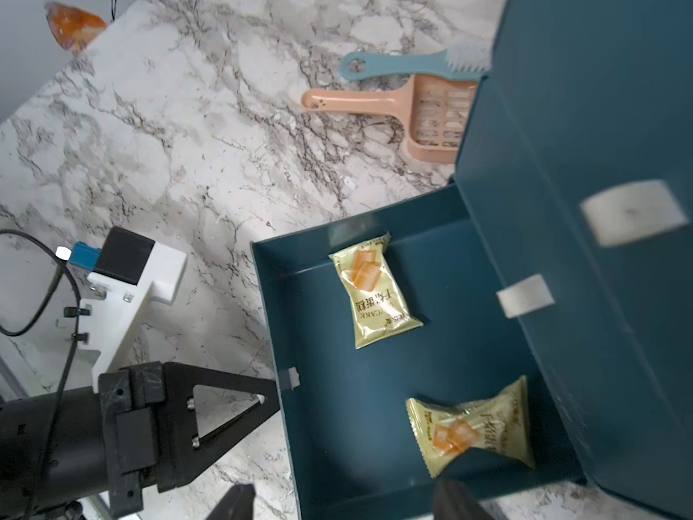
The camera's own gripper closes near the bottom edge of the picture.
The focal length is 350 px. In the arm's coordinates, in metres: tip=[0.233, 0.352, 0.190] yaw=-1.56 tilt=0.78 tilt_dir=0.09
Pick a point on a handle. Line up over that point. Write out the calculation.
Handle: at (293, 378)
Going straight down, the gripper lands at: (356, 458)
Gap right in the image ≈ -0.043 m
Gap up in the image ≈ 0.051 m
Image right, in the arm's axes = (cos(yaw), sin(yaw)) = (cos(-1.56), sin(-1.56)) = (0.011, -1.000)
Image up, in the arm's axes = (-sin(yaw), cos(yaw)) = (1.000, 0.011)
Move = gap right · image right + gap up · image up = -0.043 · (0.011, -1.000) + 0.051 · (1.000, 0.011) = (0.051, 0.044) m
Goal = tip + move = (0.233, 0.352) + (0.051, 0.044) = (0.284, 0.396) m
Length of the move = √(0.051² + 0.044²) = 0.067 m
Lined up before the move (within 0.02 m)? 0.067 ≥ 0.02, so no
